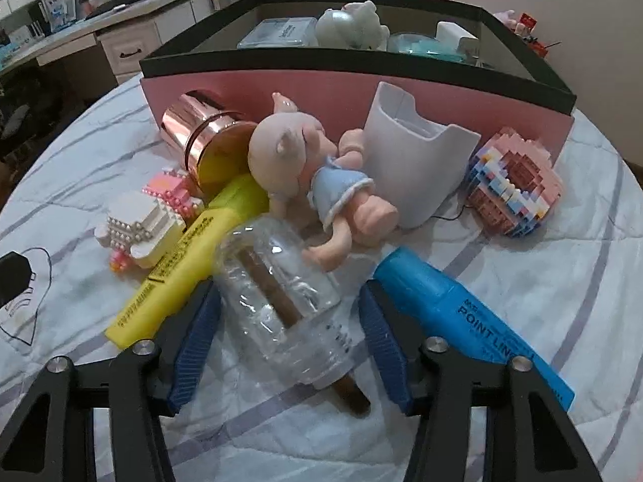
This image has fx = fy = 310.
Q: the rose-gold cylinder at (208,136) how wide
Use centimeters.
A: 3.7 cm
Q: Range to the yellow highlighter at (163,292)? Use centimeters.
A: 10.2 cm
